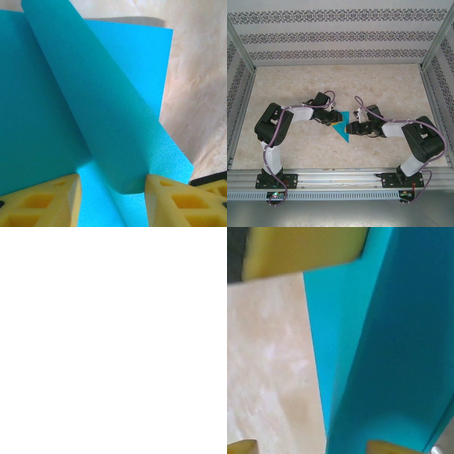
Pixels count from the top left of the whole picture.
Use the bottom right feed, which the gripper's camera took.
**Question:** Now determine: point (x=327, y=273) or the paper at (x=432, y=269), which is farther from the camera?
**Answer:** Point (x=327, y=273).

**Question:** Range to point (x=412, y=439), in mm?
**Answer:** Approx. 105 mm.

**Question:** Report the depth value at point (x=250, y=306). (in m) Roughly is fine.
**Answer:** Approx. 0.19 m.

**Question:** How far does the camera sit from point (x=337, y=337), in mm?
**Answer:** Approx. 132 mm.

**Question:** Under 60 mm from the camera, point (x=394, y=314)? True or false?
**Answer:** False.

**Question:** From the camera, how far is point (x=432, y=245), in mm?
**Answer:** Approx. 95 mm.

